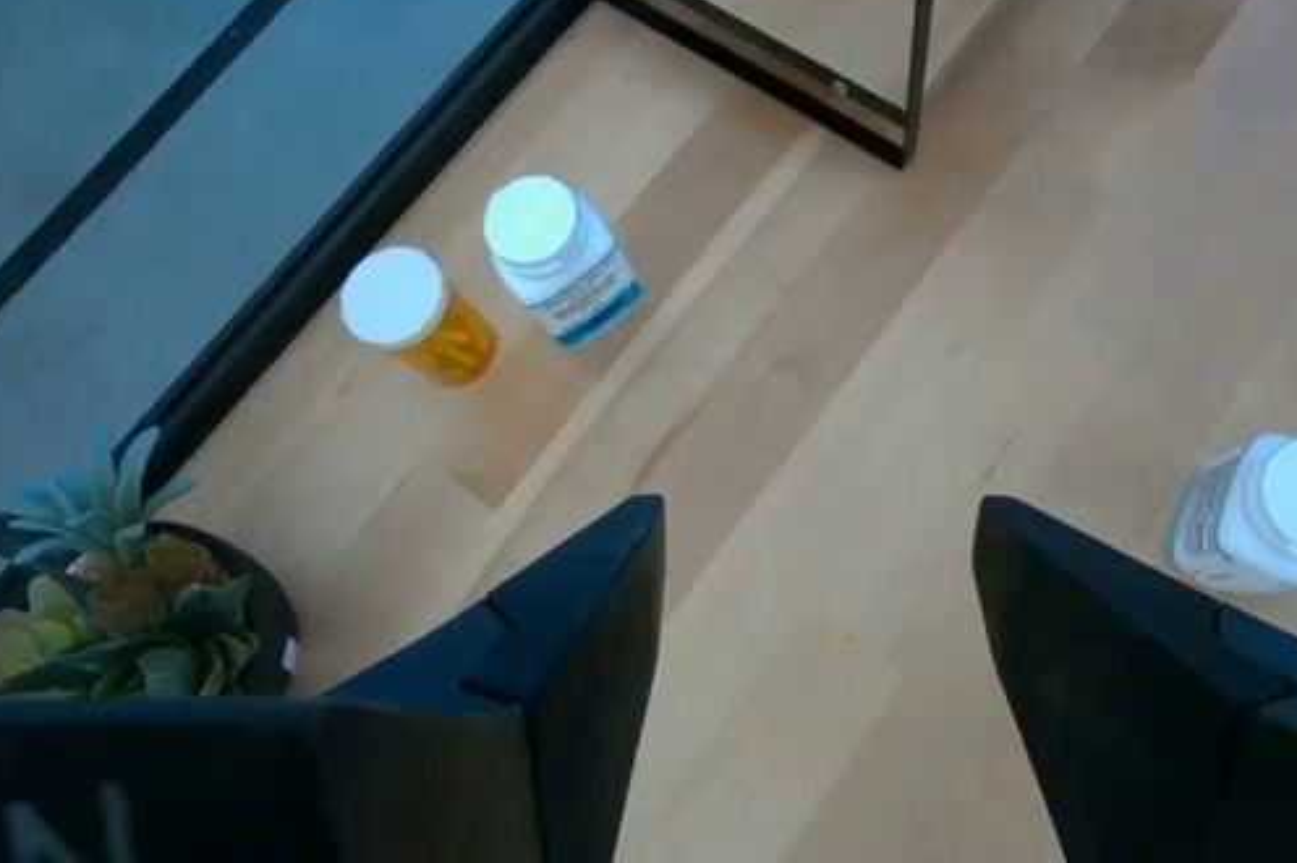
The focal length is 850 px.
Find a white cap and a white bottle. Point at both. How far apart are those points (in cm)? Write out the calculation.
White cap: pixel (396, 296), depth ≈ 35.2 cm
White bottle: pixel (1285, 511), depth ≈ 26.9 cm
Difference across the image ≈ 32.8 cm
Depth difference = 35.2 - 26.9 = 8.3 cm
Distance = √(difference across the image² + depth difference²) = √(32.8² + 8.3²) = 33.8 cm
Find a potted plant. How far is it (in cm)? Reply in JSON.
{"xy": [134, 613], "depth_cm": 29.3}
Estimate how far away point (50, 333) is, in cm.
146.1
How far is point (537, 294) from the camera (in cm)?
35.0
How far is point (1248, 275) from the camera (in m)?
0.377
